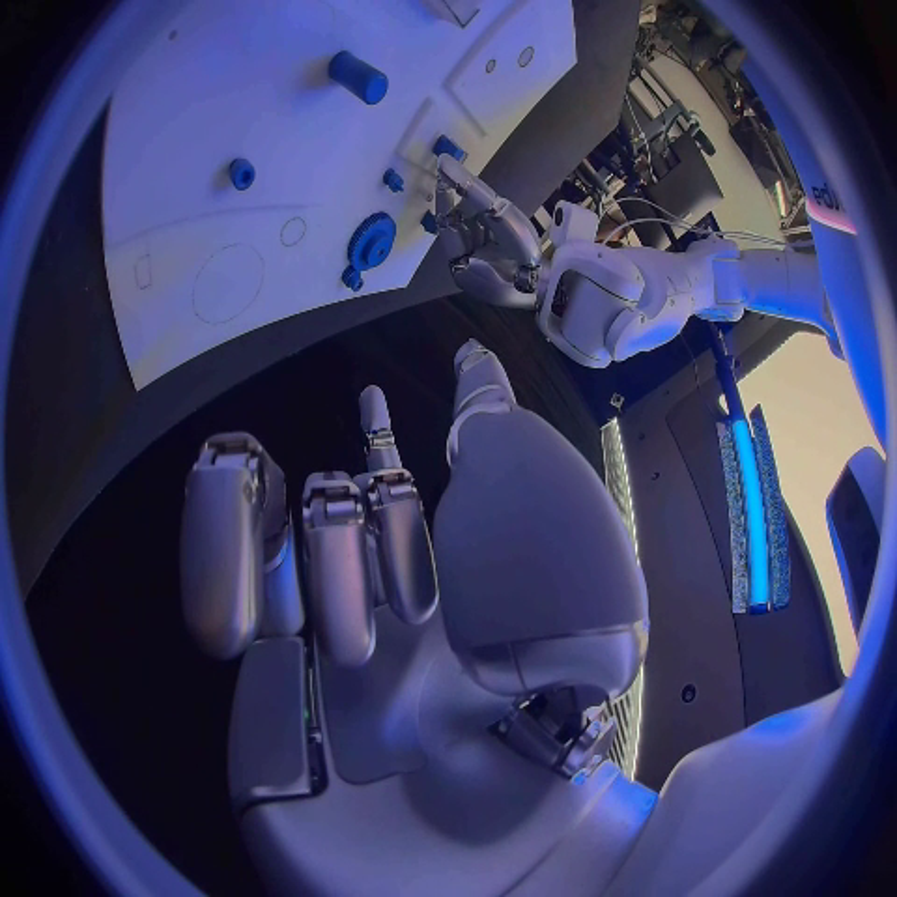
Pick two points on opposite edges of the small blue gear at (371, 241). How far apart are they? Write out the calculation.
Physical span ~ 5.9 cm
Edge pixels: (358, 270), (386, 213)
Span in the image = sqrt((386 - 358)**2 + (270 - 213)**2) = 64 px
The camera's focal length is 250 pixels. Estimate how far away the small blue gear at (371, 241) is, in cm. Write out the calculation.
Depth = focal length * physical span / span in the image = 250 * 5.9 / 64 = 23.0 cm
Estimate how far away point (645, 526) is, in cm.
131.4
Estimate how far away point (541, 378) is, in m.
1.834
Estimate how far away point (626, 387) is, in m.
2.138
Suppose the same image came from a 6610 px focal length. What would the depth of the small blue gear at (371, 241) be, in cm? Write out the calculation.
Depth = focal length * physical span / span in the image = 6610 * 5.9 / 64 = 609.4 cm
